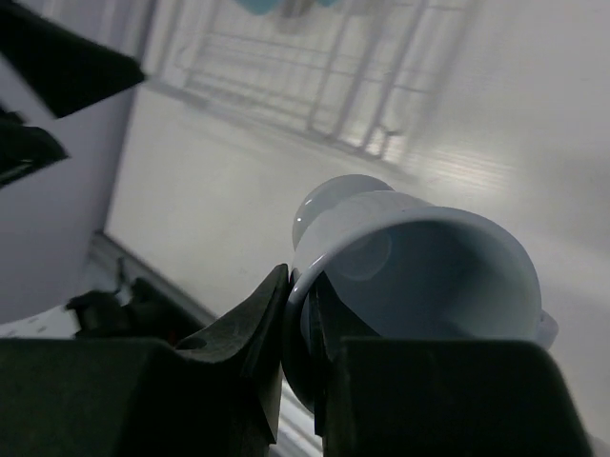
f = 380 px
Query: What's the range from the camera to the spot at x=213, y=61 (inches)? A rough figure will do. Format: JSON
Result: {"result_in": 22}
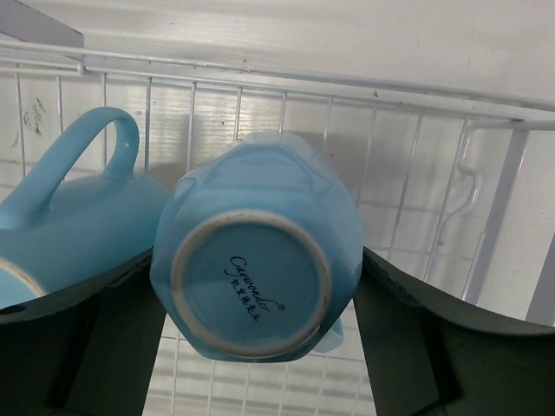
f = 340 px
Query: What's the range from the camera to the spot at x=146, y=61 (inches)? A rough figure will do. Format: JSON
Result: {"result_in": 9}
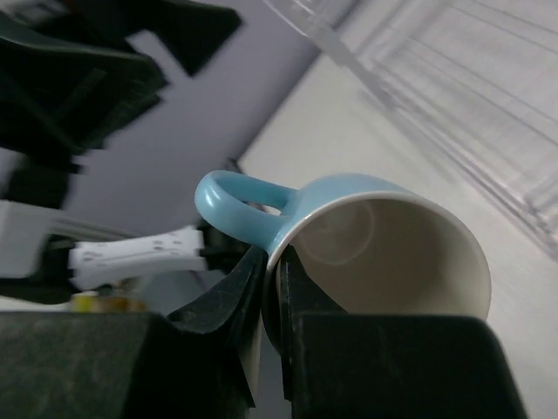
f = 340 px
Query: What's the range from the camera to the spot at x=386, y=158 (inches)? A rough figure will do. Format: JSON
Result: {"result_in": 22}
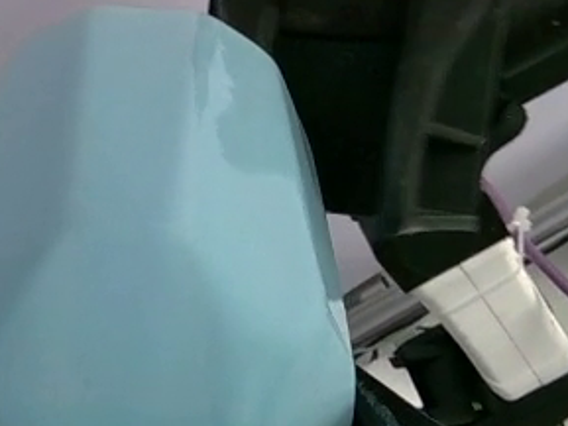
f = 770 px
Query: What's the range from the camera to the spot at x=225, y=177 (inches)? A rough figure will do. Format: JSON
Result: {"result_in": 5}
